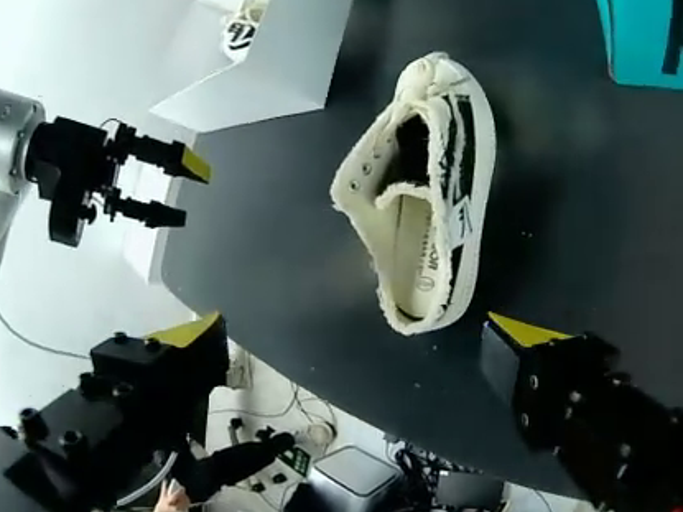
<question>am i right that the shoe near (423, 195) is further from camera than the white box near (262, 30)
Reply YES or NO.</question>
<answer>NO.</answer>
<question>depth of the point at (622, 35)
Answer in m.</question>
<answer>The camera is 0.150 metres from the point at (622, 35).</answer>
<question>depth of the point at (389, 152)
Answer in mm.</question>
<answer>Depth: 289 millimetres.</answer>
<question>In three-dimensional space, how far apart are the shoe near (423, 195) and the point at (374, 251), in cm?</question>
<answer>The distance is about 7.0 centimetres.</answer>
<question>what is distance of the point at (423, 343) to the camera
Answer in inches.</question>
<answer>About 12.5 inches.</answer>
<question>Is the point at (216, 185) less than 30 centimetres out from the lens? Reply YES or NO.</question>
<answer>NO.</answer>
